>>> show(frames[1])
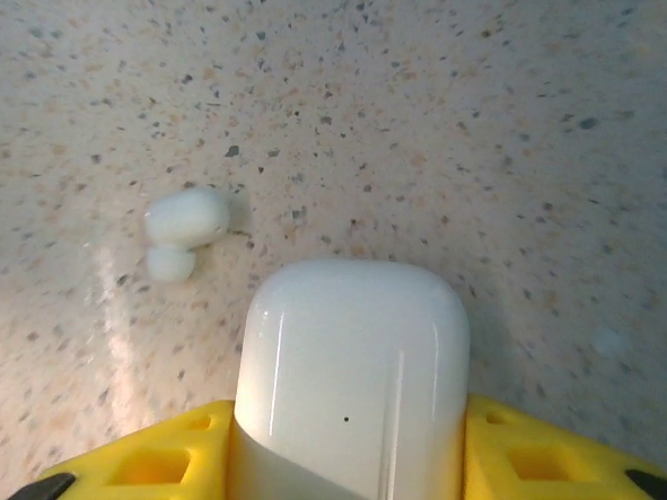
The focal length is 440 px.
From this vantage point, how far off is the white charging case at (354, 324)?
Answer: 80 mm
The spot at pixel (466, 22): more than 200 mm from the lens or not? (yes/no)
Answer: no
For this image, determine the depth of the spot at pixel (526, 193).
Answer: 126 mm
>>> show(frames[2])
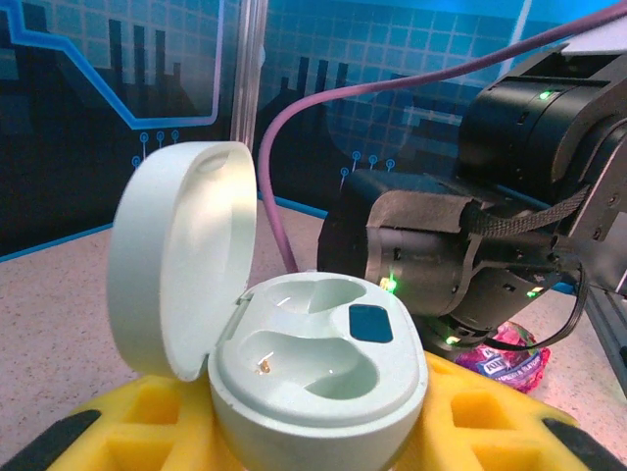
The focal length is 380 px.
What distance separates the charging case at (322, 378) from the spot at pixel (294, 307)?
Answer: 25 mm
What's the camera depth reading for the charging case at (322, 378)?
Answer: 70 mm
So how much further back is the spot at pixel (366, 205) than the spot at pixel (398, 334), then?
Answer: 90 mm
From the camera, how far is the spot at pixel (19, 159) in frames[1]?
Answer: 130 mm
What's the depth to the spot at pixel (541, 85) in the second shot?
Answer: 185 mm
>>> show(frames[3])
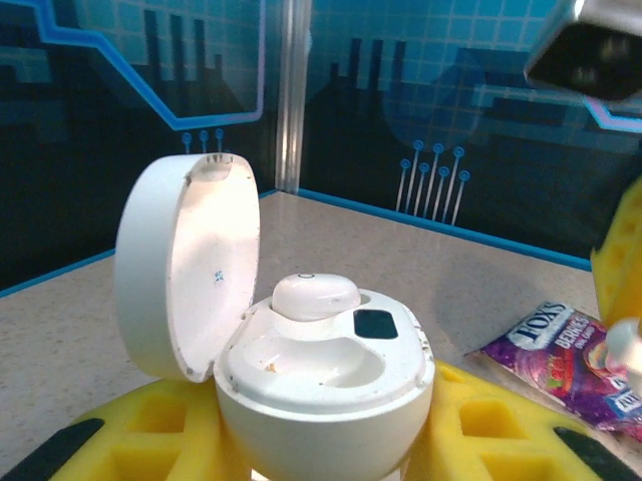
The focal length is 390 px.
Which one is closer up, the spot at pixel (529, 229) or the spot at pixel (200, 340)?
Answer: the spot at pixel (200, 340)
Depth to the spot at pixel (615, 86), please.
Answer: 140 mm
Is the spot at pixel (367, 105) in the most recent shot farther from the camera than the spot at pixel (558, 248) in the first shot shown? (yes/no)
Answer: yes
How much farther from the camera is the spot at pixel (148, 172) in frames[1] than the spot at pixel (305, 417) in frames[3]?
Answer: 75 mm
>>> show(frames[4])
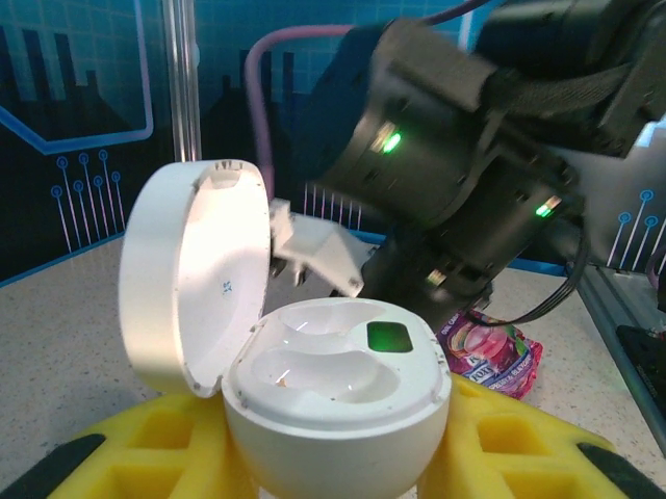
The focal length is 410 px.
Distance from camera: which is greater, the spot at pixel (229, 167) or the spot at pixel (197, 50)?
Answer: the spot at pixel (197, 50)
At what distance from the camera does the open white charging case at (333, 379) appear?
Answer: 65 mm
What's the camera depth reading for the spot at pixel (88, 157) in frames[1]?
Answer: 129 mm
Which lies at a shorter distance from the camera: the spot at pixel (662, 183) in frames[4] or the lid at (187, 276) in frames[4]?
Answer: the lid at (187, 276) in frames[4]
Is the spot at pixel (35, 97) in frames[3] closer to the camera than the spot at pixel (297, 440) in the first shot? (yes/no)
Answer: no
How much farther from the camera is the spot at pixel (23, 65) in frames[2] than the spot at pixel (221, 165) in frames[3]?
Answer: 378 mm
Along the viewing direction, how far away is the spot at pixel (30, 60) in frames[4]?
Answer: 520 mm
